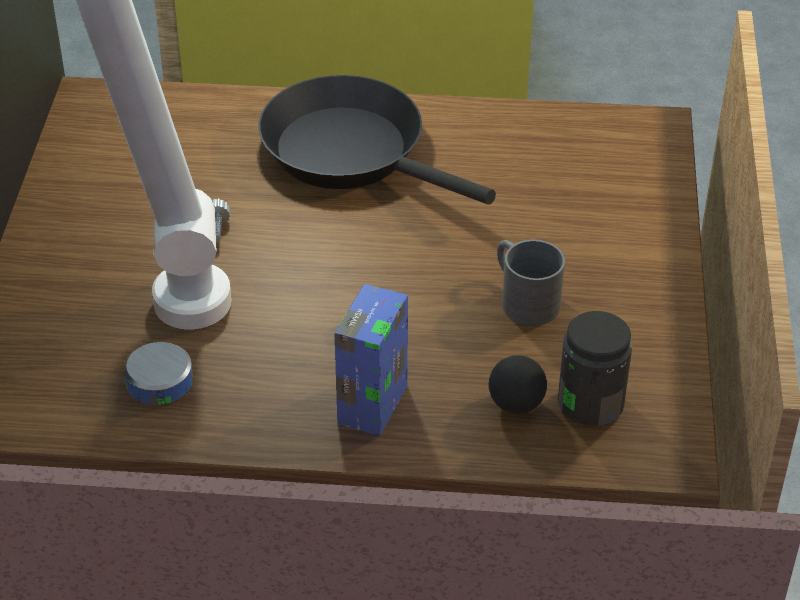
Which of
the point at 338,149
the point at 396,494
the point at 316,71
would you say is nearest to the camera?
the point at 396,494

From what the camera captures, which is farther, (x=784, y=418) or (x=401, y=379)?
(x=401, y=379)

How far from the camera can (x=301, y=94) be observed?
255.9 centimetres

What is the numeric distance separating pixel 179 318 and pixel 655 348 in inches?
24.51

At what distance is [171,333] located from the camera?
223.0 cm

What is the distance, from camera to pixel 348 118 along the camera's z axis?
2560 millimetres

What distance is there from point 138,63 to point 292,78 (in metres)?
1.772

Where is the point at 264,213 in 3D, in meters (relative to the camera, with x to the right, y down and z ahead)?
(-0.192, -0.123, 2.406)

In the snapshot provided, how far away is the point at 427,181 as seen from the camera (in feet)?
7.860

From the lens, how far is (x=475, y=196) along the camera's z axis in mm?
2337

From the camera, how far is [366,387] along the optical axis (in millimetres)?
2048

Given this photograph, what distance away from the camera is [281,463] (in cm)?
206.7

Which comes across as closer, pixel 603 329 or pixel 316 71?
pixel 603 329

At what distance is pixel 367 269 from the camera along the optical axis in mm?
2321

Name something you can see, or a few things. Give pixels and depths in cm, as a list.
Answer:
- mug (531, 280): 218.8 cm
- ball (517, 384): 207.8 cm

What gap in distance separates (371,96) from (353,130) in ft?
0.219

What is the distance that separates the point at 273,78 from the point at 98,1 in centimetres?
184.0

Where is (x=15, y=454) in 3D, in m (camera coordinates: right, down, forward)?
(-0.471, 0.189, 2.080)
